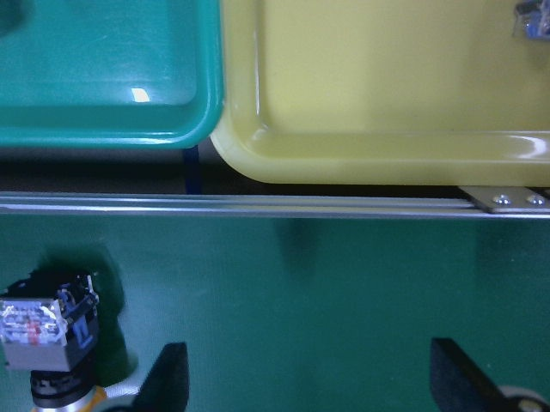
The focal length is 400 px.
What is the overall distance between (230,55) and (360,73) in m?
0.071

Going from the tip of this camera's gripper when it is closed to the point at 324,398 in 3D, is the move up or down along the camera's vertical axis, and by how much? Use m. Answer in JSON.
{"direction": "down", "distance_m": 0.050}

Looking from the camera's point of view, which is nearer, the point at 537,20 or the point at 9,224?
the point at 537,20

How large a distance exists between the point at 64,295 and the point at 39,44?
144 millimetres

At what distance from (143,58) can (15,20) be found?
7.7cm

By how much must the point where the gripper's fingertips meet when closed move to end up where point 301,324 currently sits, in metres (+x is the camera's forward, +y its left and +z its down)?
(0.052, -0.001, 0.005)

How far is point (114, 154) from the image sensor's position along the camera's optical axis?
250 millimetres

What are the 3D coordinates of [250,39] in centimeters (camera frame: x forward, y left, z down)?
(21.4, 1.4, -9.0)

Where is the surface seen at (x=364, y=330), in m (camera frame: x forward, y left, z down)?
(0.210, -0.046, 0.065)

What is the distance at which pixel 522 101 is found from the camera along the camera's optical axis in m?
0.217

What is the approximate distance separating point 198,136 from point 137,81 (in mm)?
57

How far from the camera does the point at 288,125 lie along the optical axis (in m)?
0.231

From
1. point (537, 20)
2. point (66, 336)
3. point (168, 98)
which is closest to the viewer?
point (537, 20)

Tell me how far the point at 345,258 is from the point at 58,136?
0.552ft

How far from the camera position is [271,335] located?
215 mm

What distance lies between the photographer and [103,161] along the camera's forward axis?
9.92 inches

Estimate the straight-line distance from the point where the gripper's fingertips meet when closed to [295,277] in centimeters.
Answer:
5.5

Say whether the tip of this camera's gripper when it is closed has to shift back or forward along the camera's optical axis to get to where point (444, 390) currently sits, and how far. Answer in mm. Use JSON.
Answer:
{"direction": "back", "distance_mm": 28}

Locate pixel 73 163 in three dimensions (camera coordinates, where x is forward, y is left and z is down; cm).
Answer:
(25.4, 12.9, -2.7)

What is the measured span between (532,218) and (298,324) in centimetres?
12.1

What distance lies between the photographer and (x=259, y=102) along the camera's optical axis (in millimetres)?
227

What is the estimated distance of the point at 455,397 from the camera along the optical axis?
12.3cm

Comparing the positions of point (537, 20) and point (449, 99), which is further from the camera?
point (449, 99)

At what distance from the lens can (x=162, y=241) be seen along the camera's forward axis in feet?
0.745

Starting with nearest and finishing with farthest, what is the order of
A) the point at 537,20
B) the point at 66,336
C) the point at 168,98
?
1. the point at 537,20
2. the point at 66,336
3. the point at 168,98

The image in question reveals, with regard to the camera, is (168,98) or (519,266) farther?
(168,98)

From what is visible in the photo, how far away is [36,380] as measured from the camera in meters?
0.216
